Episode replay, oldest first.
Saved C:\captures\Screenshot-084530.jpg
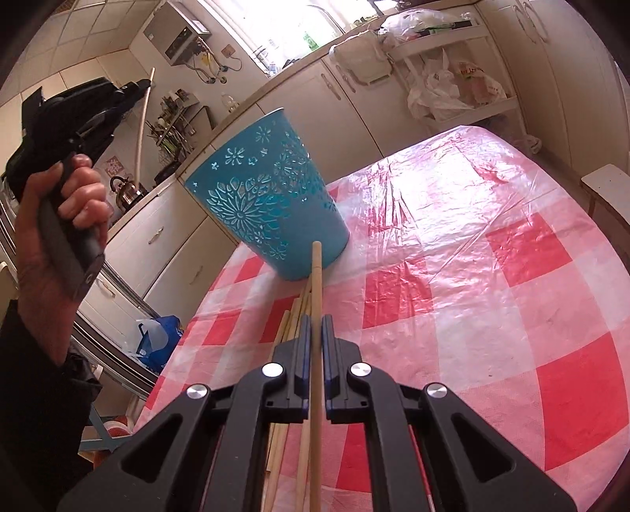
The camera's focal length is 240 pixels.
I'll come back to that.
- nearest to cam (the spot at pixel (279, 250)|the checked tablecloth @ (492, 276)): The checked tablecloth @ (492, 276).
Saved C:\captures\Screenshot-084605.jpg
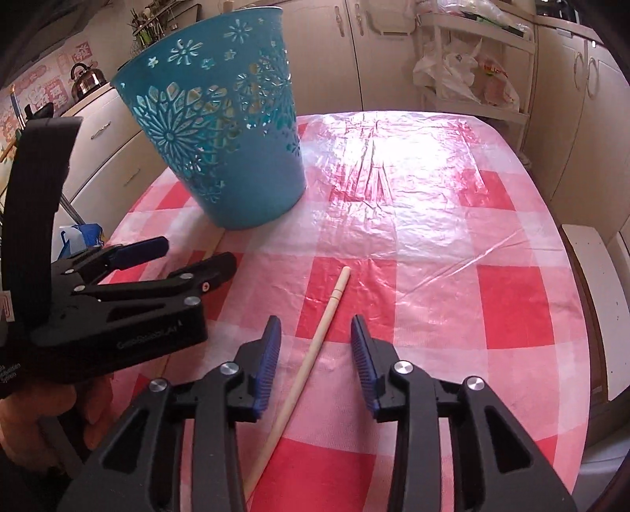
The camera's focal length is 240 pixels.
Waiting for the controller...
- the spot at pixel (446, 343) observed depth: 11 centimetres.
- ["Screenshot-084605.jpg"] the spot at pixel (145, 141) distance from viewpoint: 97 centimetres.
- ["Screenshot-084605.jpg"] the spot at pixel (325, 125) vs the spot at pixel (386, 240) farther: The spot at pixel (325, 125).
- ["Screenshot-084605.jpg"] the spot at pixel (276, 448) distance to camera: 10 centimetres.
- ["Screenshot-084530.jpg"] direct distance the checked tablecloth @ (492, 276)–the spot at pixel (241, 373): 23 centimetres.
